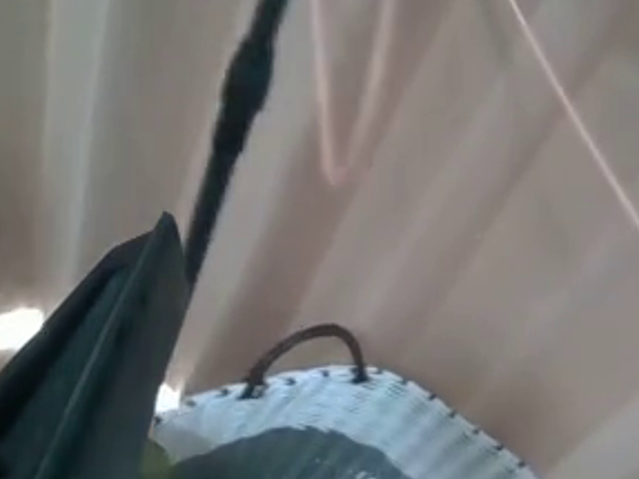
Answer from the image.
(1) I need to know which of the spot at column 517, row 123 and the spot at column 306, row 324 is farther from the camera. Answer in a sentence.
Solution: The spot at column 306, row 324 sits farther back.
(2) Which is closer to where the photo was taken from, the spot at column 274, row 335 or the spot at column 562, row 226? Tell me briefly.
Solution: The spot at column 562, row 226, it seems.
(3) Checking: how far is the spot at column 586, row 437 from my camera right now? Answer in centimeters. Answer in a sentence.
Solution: It's about 102.7 cm away.
